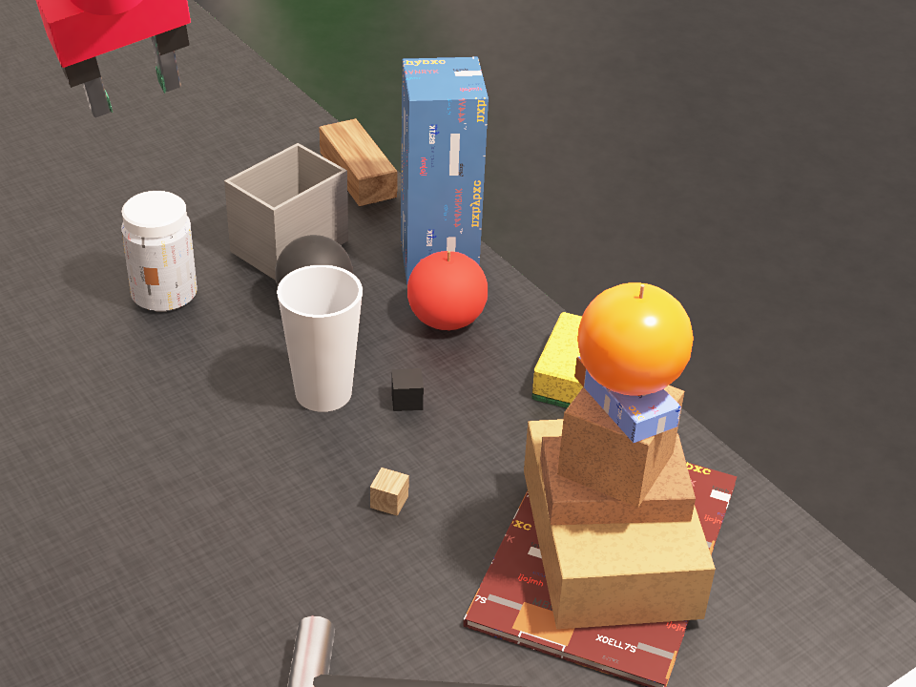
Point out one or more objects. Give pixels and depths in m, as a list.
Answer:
- box (442, 157): 1.278 m
- bin (291, 218): 1.335 m

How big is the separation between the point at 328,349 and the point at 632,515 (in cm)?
29.1

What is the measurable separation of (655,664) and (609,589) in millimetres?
63

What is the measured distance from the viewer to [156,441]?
1194mm

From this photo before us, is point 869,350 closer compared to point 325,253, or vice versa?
point 325,253

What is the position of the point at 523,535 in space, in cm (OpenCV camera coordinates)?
(5.0, 14.8, 111.5)

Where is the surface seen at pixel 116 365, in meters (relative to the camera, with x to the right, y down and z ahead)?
(-0.298, 0.020, 1.264)

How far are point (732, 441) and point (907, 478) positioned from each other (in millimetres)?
303

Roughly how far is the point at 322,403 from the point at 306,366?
43 millimetres

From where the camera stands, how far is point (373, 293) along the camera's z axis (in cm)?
135.5

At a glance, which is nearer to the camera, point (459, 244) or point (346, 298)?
point (346, 298)

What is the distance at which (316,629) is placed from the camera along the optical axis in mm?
1018

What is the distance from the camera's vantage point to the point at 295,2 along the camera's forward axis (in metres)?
3.761

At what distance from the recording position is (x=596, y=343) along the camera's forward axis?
96.0cm

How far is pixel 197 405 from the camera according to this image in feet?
4.030

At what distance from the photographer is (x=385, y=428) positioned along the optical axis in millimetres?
1214

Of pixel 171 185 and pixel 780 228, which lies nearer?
pixel 171 185

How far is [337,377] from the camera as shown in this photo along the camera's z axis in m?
1.203
